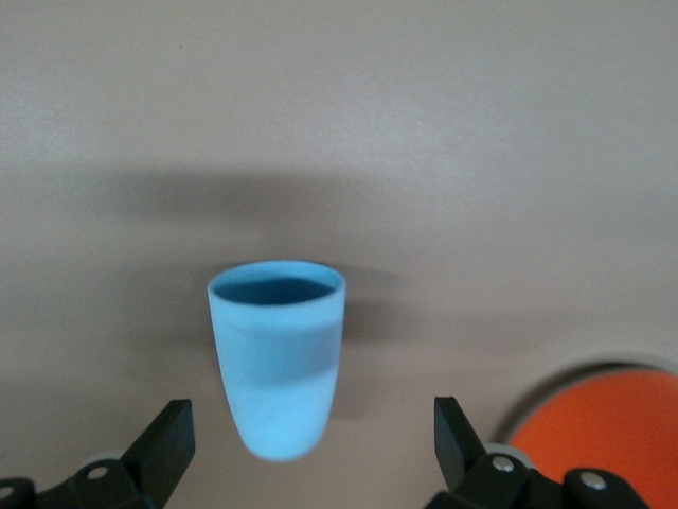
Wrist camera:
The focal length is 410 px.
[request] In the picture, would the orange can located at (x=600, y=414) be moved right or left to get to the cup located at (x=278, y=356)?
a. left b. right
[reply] a. left
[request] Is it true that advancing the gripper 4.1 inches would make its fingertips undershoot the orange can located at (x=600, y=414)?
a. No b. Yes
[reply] a. No
